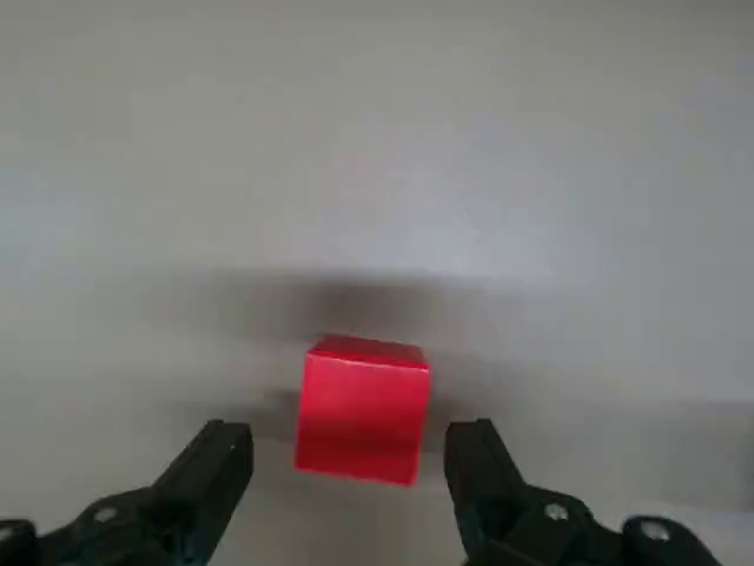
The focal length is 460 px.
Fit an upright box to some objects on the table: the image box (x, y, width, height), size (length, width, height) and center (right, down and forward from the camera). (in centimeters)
- red cube: [296, 336, 134, 149], [4.9, 4.8, 4.7], [-0.5, 5.0, 19.8] cm

